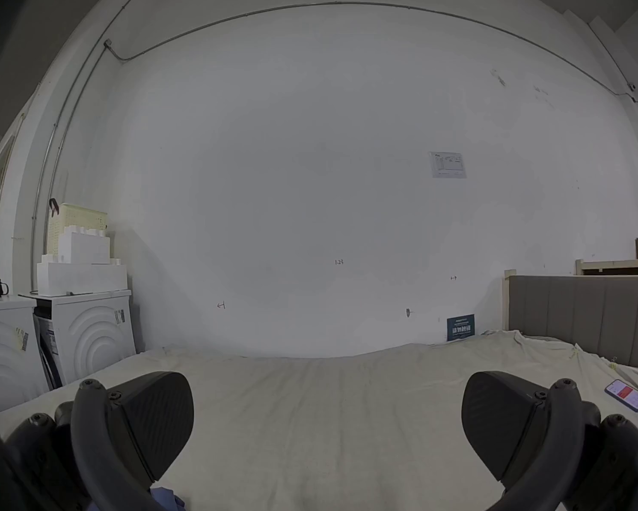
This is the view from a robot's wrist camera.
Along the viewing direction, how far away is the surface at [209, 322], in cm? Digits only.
121.8
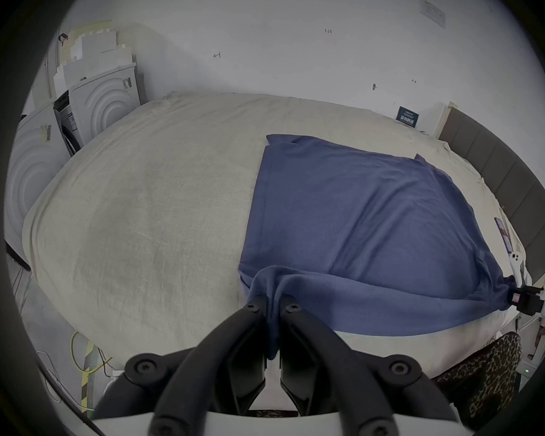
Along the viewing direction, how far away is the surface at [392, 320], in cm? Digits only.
14.5
